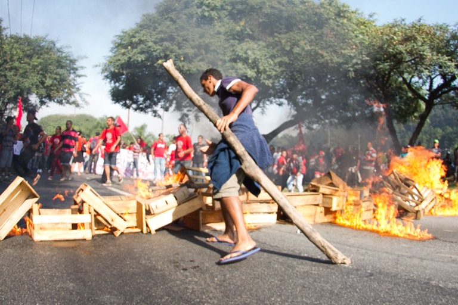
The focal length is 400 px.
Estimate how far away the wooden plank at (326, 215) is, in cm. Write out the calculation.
Endpoints: (315, 214), (335, 214)
Actual size: about 32.2 cm
Size in pixels = 335 - 315 = 20 px
Depth = focal length * actual size / size in pixels = 400 * 32.2 / 20 = 644.0 cm
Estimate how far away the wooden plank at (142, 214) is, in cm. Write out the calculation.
Endpoints: (139, 200), (143, 233)
Actual size: about 38.0 cm
Size in pixels = sqrt((143 - 139)^2 + (233 - 200)^2) = 33 px
Depth = focal length * actual size / size in pixels = 400 * 38.0 / 33 = 460.6 cm
